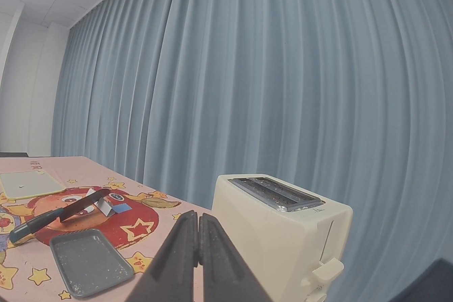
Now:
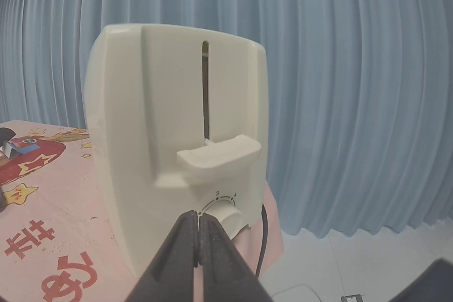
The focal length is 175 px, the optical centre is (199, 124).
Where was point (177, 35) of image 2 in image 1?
[325, 222]
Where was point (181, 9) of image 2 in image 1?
[251, 90]
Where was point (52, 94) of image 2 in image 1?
[115, 135]
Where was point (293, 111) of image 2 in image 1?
[344, 193]
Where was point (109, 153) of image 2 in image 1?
[290, 275]
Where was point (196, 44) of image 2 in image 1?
[329, 223]
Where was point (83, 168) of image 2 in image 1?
hidden
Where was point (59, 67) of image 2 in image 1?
[127, 113]
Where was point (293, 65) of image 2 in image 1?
[348, 151]
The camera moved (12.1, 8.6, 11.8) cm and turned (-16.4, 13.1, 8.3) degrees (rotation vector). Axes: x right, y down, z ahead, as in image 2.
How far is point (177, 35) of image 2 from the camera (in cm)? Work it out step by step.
Same point in image 1: (325, 222)
Lens distortion: too large to triangulate
Estimated depth ≈ 8.5 cm
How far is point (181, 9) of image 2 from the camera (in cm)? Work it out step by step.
Same point in image 1: (251, 90)
Lens distortion: too large to triangulate
Estimated depth ≈ 79.9 cm
